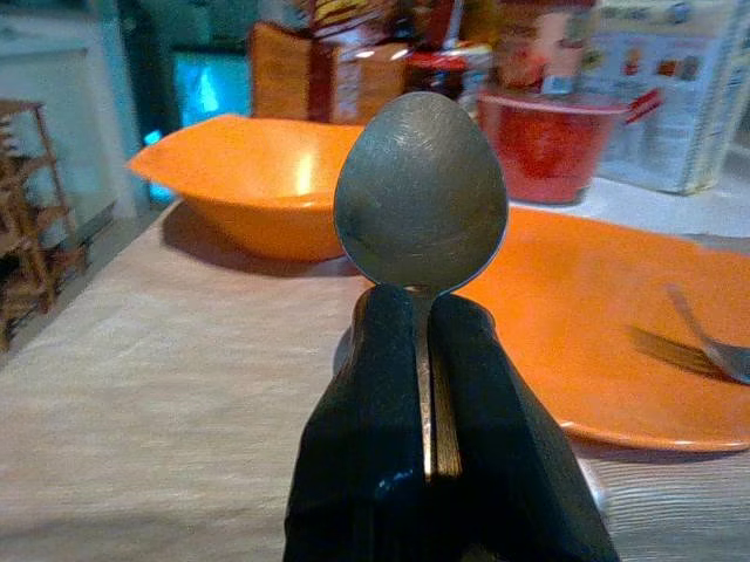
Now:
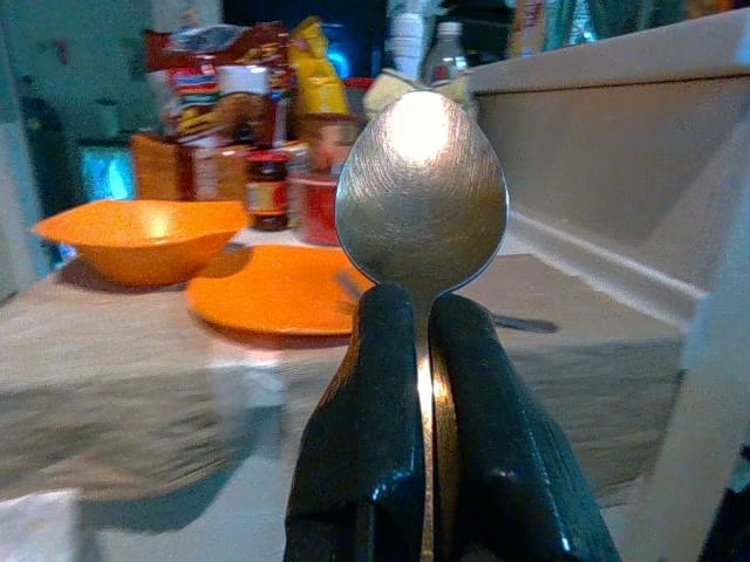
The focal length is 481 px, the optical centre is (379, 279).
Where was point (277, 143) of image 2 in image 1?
[448, 43]
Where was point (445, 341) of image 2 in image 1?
on the gripper
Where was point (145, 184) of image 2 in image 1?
[267, 94]
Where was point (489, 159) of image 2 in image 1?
moved
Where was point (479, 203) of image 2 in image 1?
moved
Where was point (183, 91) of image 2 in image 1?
out of view
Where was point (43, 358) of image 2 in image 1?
[152, 434]
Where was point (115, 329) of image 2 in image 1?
[265, 361]
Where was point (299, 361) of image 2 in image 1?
[645, 492]
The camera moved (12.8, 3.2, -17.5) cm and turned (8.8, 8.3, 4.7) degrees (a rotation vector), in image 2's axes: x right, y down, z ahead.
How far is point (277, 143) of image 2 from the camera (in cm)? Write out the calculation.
Match in image 1: (448, 43)
Lens distortion: small
Corrected for the turn = (448, 43) rotated by (-8.8, -8.3, -4.7) degrees = (360, 129)
Disparity in x = 360 − 277 = 83 px
Pixels from centre = 360 − 379 = -19 px
Depth = (focal length × move right − pixels from centre × move ahead) / disparity = (481 × 12.8 − (-19) × (-17.5)) / 83 = (6156.8 − 332.5) / 83 = 5824.3 / 83 = 70.2 cm
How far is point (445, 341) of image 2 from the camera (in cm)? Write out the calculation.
Match in image 1: it moves with the camera, so can't triangulate
Depth ≈ 8.1 cm
